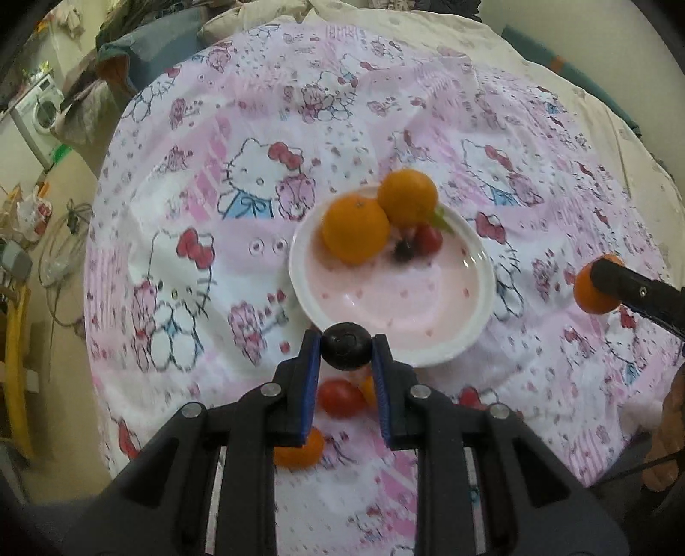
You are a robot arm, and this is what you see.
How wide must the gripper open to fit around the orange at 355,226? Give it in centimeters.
approximately 6.1cm

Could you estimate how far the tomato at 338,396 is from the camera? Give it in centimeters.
approximately 18.4cm

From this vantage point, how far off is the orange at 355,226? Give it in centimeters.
approximately 22.3cm

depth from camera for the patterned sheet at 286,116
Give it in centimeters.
approximately 32.6cm

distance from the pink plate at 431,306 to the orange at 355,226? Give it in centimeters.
approximately 10.4cm

